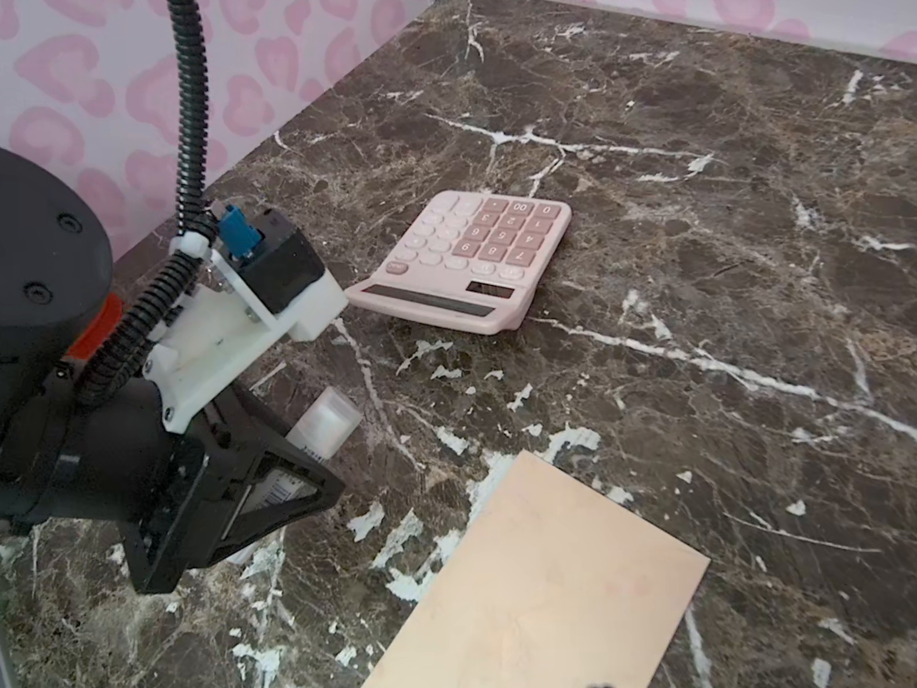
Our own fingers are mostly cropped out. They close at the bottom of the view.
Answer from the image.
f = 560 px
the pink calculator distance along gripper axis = 30.8 centimeters
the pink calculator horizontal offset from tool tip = 0.2 centimeters to the left
